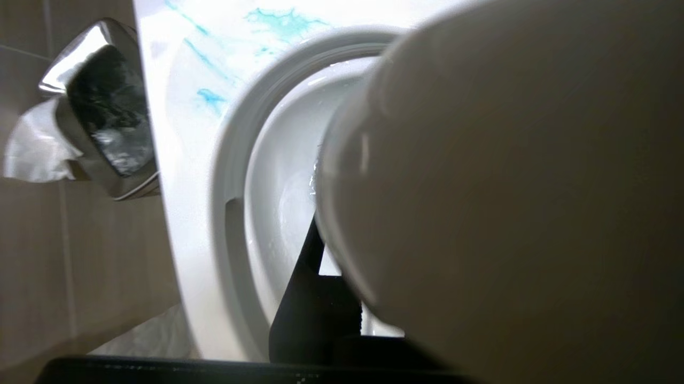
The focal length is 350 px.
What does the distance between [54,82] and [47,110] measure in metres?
0.048

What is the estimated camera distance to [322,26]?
276 mm

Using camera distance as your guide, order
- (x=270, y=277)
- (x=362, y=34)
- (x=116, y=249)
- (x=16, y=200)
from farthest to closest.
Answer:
(x=116, y=249) > (x=16, y=200) > (x=270, y=277) > (x=362, y=34)

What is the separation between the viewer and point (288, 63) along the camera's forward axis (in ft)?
1.001

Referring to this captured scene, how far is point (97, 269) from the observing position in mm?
600

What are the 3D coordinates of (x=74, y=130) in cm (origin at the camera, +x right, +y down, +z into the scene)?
(-37.1, -8.1, 47.2)

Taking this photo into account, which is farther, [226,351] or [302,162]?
[302,162]

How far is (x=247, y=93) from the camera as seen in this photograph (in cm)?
30.5

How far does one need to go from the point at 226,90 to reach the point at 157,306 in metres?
0.627

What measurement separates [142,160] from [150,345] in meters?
0.336

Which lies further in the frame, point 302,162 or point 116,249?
point 116,249

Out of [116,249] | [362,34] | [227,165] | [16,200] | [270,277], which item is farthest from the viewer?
[116,249]

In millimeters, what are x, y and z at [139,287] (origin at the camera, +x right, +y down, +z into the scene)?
(-413, 199, 690)

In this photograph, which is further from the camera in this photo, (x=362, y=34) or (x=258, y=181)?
(x=258, y=181)

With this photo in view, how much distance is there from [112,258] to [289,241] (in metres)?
0.427

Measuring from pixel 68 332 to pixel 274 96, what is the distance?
53.9cm

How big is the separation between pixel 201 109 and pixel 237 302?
0.612 feet

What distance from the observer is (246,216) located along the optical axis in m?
0.374

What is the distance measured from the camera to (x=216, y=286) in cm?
31.9

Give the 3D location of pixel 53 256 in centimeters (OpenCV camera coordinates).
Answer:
(-44.7, 10.3, 52.5)

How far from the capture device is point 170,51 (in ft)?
0.995

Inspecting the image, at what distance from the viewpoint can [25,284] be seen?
19.21 inches

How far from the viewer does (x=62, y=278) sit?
1.772 feet
